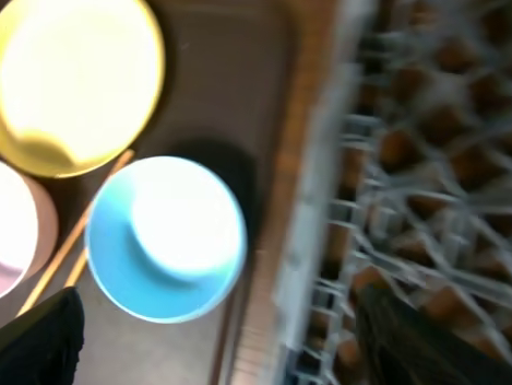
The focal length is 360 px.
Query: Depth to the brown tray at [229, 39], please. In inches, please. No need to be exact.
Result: About 12 inches.
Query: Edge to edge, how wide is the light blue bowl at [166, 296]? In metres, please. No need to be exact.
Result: About 0.12 metres.
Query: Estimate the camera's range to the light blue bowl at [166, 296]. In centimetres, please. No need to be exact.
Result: About 28 centimetres.
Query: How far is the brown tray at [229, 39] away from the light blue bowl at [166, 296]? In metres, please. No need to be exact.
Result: About 0.22 metres.
